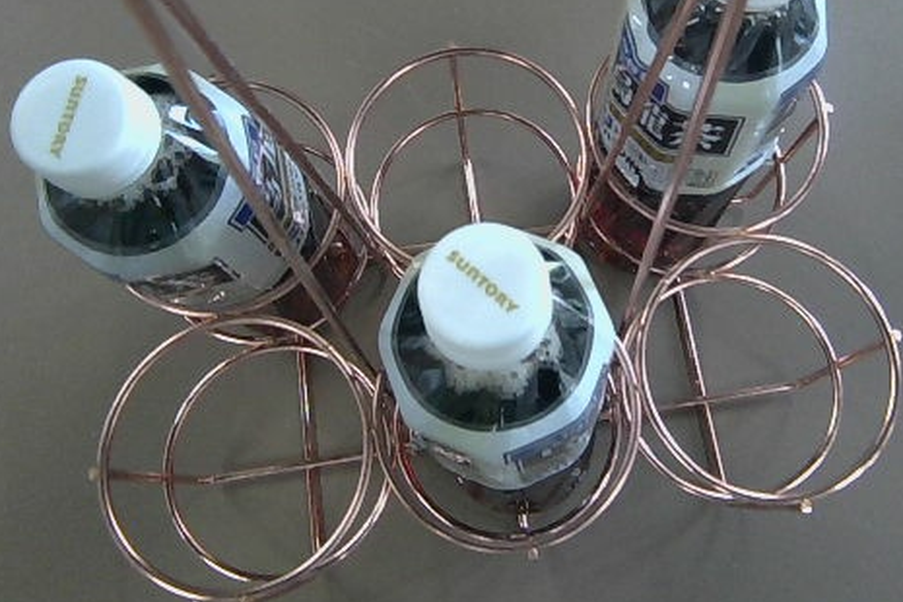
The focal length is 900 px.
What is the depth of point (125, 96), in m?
0.234
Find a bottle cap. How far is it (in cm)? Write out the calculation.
Pixel: (86, 127)
Edge pixels: (25, 87), (146, 168)
Apparent size = √((146 − 25)² + (168 − 87)²) = 146 px
True size ≈ 3.6 cm
Distance from the camera = focal length × true size ÷ apparent size = 900 × 3.6 ÷ 146 = 22.2 cm
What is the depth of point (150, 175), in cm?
25.0
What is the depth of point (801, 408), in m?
0.411
